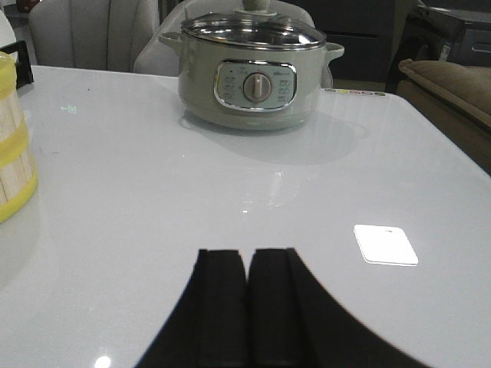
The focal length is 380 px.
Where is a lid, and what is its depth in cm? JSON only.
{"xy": [265, 23], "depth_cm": 61.2}
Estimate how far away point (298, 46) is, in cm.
55.7
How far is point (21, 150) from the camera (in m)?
0.401
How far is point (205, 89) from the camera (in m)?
0.580
